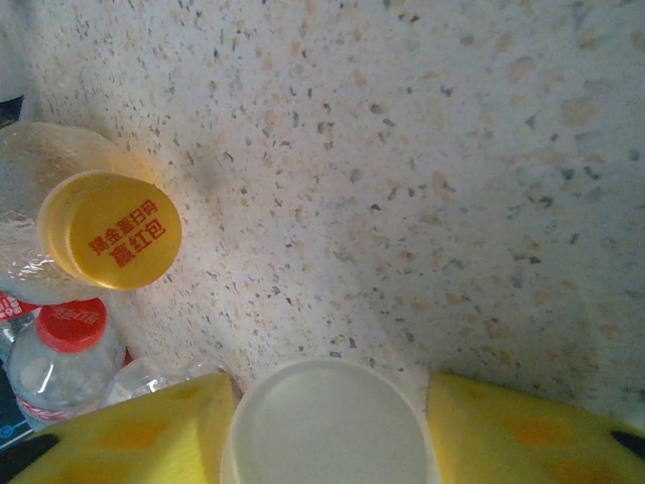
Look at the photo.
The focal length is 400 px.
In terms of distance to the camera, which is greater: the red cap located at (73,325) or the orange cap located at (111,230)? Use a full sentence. For the red cap located at (73,325) versus the orange cap located at (111,230), the deeper object is the red cap.
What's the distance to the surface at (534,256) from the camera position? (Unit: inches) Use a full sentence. The distance between the lens and the surface at (534,256) is 2.6 in.
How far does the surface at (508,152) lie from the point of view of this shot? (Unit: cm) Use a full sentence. The surface at (508,152) appears at a camera distance of 6.3 cm.
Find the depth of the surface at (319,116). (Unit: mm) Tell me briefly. The depth of the surface at (319,116) is 87 mm.
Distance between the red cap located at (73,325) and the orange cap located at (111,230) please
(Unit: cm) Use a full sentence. The 3D distance between the red cap located at (73,325) and the orange cap located at (111,230) comes to 12.7 cm.
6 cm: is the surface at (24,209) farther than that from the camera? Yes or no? Yes.
